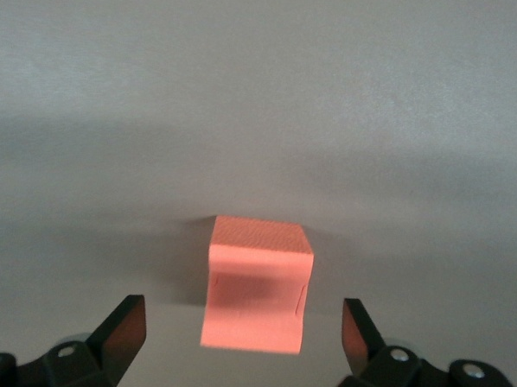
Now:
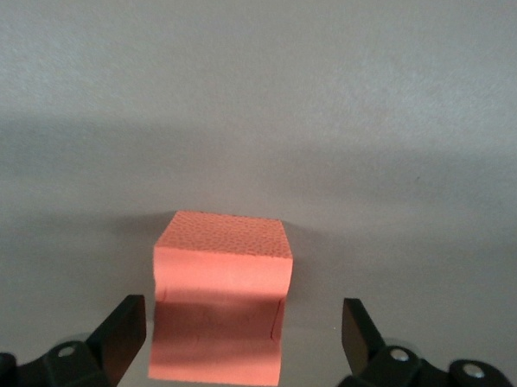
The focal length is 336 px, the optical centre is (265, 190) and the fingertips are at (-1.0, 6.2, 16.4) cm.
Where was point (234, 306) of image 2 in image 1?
[267, 290]
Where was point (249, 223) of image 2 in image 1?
[275, 226]
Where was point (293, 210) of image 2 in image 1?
[309, 213]
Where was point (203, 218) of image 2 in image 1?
[239, 222]
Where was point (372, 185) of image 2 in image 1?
[377, 187]
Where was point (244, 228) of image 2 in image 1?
[272, 230]
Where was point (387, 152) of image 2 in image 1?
[390, 154]
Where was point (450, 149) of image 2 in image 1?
[449, 150]
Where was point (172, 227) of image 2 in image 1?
[217, 230]
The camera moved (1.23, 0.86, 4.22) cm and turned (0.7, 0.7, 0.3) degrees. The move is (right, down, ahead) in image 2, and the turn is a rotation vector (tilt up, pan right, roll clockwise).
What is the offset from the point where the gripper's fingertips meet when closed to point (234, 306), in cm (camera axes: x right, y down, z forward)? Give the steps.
In image 1: (267, 290)
Lens distortion: small
With the camera's turn undone = (267, 290) rotated by (-0.7, -0.7, -0.3) degrees = (263, 294)
Disparity in x = 263 - 234 = 29 px
Pixels from centre = 263 - 265 = -2 px
Depth = (focal length × move right - pixels from centre × move ahead) / disparity = (336 × 1.23 - (-2) × 4.22) / 29 = (413.28 - (-8.44)) / 29 = 421.72 / 29 = 14.5 cm
Right of the camera = (x - centre x) × depth / focal length = (234 - 265) × 14.5 / 336 = -1.3 cm
Down from the camera = (y - centre y) × depth / focal length = (306 - 190) × 14.5 / 336 = 5.0 cm
Offset = (right, down, depth) - fingertips = (-1.3, 5.0, 14.5) - (-1.0, 6.2, 16.4) = (-0.3, -1.2, -1.9) cm
Between the fingers? maybe
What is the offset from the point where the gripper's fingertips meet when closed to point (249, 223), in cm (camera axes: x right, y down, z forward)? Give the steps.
In image 1: (275, 226)
Lens distortion: small
With the camera's turn undone = (275, 226) rotated by (-0.7, -0.7, -0.3) degrees = (271, 230)
Disparity in x = 271 - 249 = 22 px
Pixels from centre = 271 - 265 = 6 px
Depth = (focal length × move right - pixels from centre × move ahead) / disparity = (336 × 1.23 - 6 × 4.22) / 22 = (413.28 - 25.32) / 22 = 387.96 / 22 = 17.6 cm
Right of the camera = (x - centre x) × depth / focal length = (249 - 265) × 17.6 / 336 = -0.8 cm
Down from the camera = (y - centre y) × depth / focal length = (223 - 190) × 17.6 / 336 = 1.7 cm
Offset = (right, down, depth) - fingertips = (-0.8, 1.7, 17.6) - (-1.0, 6.2, 16.4) = (0.2, -4.5, 1.2) cm
Between the fingers? no
